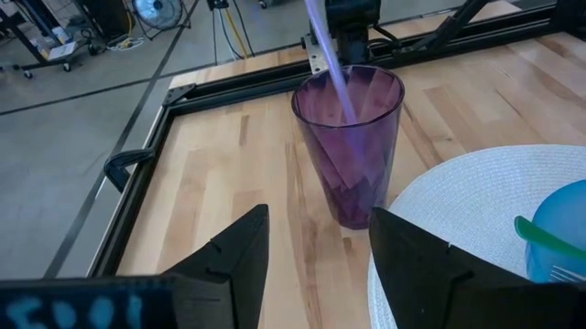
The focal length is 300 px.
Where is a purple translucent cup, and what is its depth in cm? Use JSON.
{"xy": [349, 137], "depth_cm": 21.5}
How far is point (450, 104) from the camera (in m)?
0.44
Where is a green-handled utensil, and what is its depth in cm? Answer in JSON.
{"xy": [540, 236], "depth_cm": 21.4}
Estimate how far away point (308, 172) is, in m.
0.40
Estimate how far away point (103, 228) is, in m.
1.63
